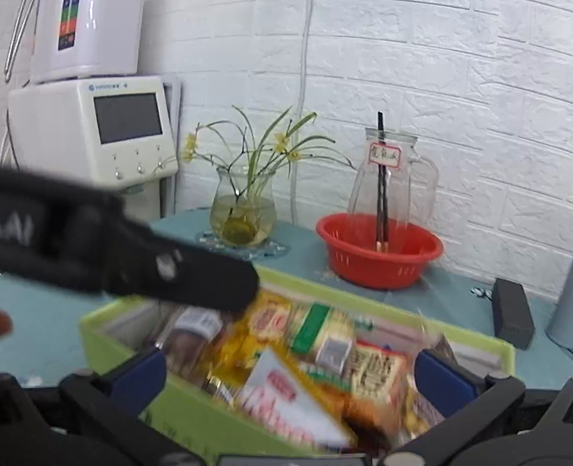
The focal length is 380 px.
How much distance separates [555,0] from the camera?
39.7 centimetres

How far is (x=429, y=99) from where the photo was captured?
1.810 feet

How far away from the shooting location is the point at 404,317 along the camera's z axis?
28.7cm

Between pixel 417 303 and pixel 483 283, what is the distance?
0.17m

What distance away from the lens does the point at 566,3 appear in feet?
1.28

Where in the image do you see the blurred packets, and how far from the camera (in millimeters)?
[282, 395], 187 millimeters

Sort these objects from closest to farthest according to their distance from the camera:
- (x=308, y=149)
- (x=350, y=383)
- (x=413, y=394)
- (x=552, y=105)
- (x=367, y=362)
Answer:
(x=413, y=394), (x=350, y=383), (x=367, y=362), (x=552, y=105), (x=308, y=149)

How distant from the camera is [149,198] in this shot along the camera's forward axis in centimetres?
83.1

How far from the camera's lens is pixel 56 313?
384 mm

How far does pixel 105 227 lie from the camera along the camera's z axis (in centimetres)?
7.0

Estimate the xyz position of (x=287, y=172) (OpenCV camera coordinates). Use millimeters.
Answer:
(1, -114, 714)

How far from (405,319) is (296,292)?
3.79 inches

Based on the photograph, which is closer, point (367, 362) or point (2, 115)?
point (367, 362)

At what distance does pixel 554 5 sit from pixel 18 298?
2.855 feet

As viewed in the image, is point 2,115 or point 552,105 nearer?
point 552,105

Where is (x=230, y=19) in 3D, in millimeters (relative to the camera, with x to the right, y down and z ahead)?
(-115, -433, 685)

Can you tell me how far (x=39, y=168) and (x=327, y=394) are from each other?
82.3 centimetres

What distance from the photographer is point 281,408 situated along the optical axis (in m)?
0.18
